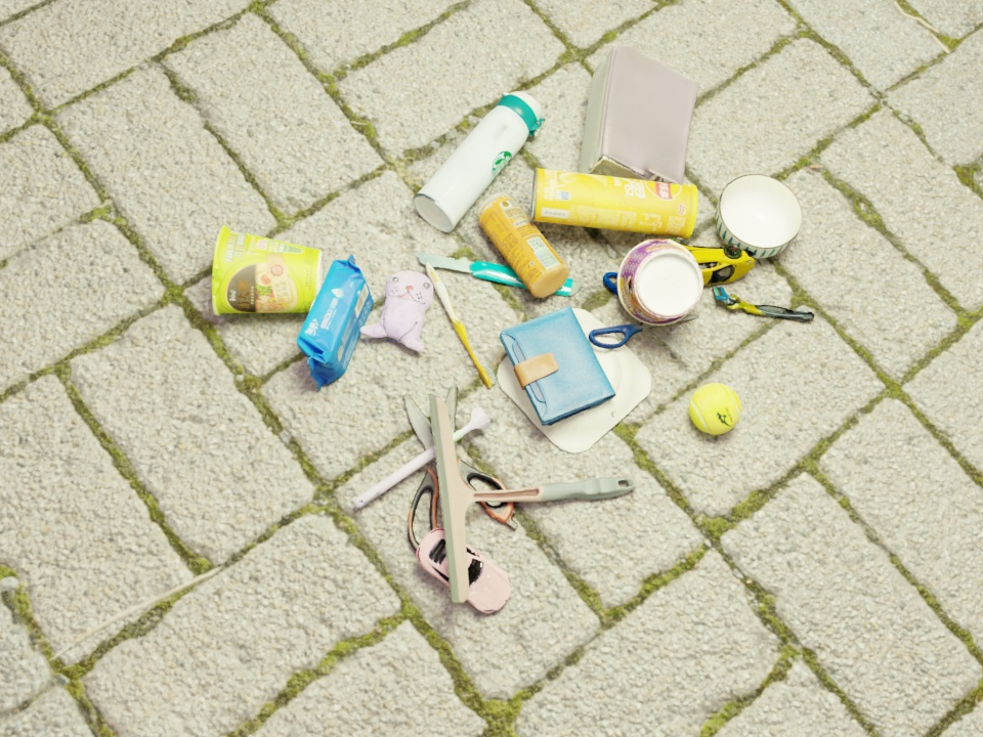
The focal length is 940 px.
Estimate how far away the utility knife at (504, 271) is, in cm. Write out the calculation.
Edges: (417, 257), (573, 288)
Physical size across the line of sight ≈ 21.1 cm
Size in the image = √((573 − 417)² + (288 − 257)²) = 159 px
Distance = focal length × physical size / size in the image = 940 × 21.1 / 159 = 124.7 cm
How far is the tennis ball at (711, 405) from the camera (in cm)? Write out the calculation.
Edges: (688, 409), (741, 409)
Physical size across the line of sight ≈ 6.7 cm
Size in the image = 741 − 688 = 53 px
Distance = focal length × physical size / size in the image = 940 × 6.7 / 53 = 118.8 cm
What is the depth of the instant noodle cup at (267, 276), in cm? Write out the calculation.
Edges: (211, 274), (323, 274)
Physical size across the line of sight ≈ 13.9 cm
Size in the image = 323 − 211 = 112 px
Distance = focal length × physical size / size in the image = 940 × 13.9 / 112 = 116.7 cm
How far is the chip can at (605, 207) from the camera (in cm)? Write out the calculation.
Edges: (533, 195), (697, 212)
Physical size across the line of sight ≈ 21.4 cm
Size in the image = √((697 − 533)² + (212 − 195)²) = 165 px
Distance = focal length × physical size / size in the image = 940 × 21.4 / 165 = 121.9 cm
